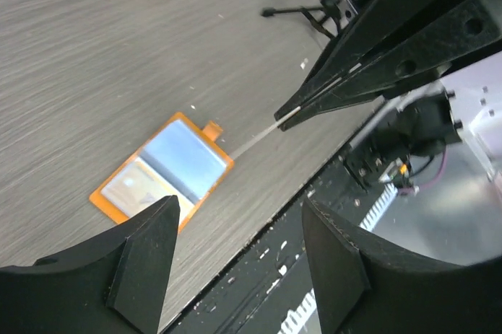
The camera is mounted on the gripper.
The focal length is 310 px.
The side of the gripper that the orange card holder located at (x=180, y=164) is on is the left.
Moving straight along its axis, the tool tip reaches the level of the orange card holder after 0.167 m.
